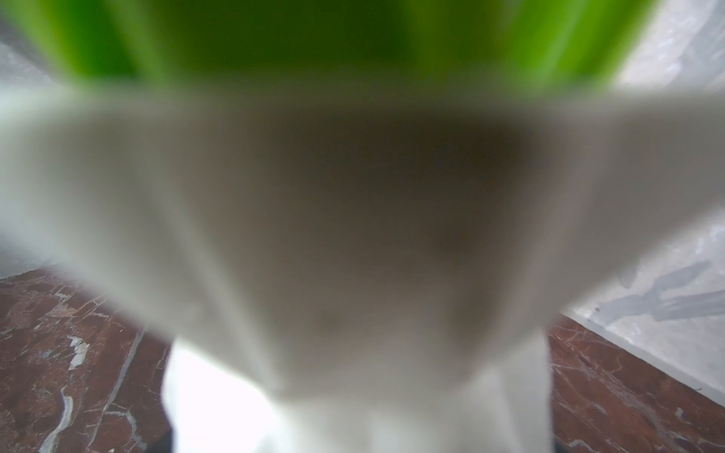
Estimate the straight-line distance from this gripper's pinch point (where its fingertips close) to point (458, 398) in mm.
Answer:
38

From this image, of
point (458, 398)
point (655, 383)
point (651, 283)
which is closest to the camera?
point (458, 398)

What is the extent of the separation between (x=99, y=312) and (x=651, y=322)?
2.119ft

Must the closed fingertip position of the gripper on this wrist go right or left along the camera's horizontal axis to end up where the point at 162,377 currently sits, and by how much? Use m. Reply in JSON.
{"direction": "left", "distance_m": 0.187}

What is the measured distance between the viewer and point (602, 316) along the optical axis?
0.312 meters

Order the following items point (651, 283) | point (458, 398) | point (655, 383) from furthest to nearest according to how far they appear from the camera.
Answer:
point (651, 283), point (655, 383), point (458, 398)

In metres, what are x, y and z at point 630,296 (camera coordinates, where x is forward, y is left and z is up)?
(0.287, -0.312, -0.072)

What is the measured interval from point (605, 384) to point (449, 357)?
29.5 centimetres

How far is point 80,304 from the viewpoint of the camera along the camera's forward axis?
0.329m

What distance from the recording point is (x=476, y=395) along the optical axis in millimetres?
66

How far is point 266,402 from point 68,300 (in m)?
0.432

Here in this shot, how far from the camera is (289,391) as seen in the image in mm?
65

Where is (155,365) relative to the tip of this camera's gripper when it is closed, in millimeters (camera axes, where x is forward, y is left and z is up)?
(166, 201, -80)

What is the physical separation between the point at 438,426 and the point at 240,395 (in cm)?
5.1

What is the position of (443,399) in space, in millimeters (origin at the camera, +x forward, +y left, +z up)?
(81, -29, -51)

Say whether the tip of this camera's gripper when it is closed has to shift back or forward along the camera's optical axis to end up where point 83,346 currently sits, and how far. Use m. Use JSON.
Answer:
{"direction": "forward", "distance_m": 0.184}

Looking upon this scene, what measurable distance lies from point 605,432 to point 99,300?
560mm

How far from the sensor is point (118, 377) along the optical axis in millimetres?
251

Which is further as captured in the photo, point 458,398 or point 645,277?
point 645,277

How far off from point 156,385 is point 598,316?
0.498 metres

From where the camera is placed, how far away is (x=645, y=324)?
0.283m

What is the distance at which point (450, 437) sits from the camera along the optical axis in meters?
0.080

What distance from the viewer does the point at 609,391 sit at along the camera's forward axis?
9.26 inches

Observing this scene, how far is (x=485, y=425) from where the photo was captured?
63 millimetres

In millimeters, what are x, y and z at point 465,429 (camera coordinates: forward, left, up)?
(66, -29, -49)

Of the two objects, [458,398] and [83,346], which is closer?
[458,398]
